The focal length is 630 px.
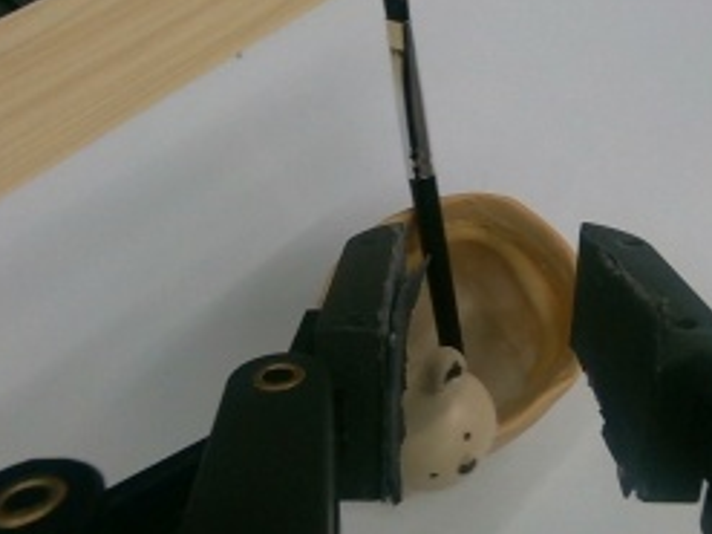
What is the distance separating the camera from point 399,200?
0.26 metres

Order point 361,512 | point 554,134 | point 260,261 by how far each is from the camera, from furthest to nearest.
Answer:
point 554,134 > point 260,261 > point 361,512

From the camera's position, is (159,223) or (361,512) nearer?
(361,512)

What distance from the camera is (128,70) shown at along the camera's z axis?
1.003 ft

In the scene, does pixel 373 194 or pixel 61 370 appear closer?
pixel 61 370

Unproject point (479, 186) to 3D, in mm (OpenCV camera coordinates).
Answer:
(54, -35, 266)

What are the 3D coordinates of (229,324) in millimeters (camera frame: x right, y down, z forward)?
(-46, 21, 240)

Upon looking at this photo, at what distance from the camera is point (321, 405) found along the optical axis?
6.8cm

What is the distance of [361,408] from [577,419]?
0.580ft

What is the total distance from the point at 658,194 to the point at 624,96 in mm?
54

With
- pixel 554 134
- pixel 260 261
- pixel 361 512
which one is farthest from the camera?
pixel 554 134

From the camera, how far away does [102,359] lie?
9.21 inches

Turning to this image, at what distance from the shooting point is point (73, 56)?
0.31m

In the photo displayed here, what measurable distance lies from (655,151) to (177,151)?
21.3cm

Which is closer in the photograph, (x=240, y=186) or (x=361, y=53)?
(x=240, y=186)

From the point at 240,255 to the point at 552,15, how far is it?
196mm

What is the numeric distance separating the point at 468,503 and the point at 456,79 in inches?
7.20

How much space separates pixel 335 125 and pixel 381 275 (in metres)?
0.19

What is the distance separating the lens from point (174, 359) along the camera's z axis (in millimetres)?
235

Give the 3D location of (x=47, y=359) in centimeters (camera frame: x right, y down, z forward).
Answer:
(-10.5, 3.2, 23.4)

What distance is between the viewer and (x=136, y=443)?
224mm

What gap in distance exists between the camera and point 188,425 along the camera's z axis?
22.7 cm

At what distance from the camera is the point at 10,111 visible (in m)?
0.29
